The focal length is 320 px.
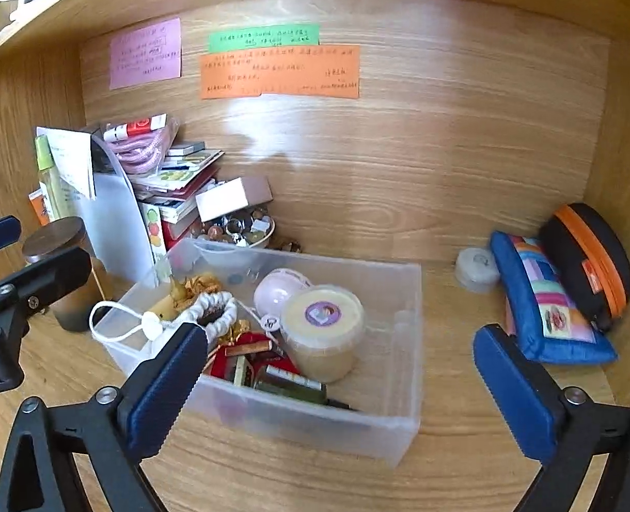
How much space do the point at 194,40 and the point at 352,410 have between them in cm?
45.3

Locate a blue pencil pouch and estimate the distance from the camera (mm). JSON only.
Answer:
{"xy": [544, 303], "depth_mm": 247}

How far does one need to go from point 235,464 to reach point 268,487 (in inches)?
1.28

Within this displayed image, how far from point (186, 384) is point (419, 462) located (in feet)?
0.660

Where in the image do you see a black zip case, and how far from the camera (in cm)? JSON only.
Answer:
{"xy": [585, 264], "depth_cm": 22.6}

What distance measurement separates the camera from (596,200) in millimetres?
277

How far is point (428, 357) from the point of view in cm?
28.9

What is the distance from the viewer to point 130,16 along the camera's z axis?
280 mm

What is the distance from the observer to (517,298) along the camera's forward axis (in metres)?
0.273

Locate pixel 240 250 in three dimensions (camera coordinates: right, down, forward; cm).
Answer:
(-7.7, -0.5, 32.2)

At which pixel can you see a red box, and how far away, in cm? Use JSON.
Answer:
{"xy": [223, 361], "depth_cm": 26.3}

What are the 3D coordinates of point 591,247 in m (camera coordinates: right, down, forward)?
(0.268, -0.004, 0.225)

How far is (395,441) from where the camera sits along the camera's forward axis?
0.176 metres

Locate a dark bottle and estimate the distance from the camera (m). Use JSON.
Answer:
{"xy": [291, 383], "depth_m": 0.218}

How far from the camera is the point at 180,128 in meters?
0.400

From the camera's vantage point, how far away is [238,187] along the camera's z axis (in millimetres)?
351

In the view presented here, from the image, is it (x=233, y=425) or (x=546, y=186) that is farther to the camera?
(x=546, y=186)

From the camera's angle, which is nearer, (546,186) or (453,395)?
(453,395)

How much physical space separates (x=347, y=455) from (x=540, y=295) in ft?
0.760

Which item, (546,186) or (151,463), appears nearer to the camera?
(151,463)

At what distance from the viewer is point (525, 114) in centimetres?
28.7
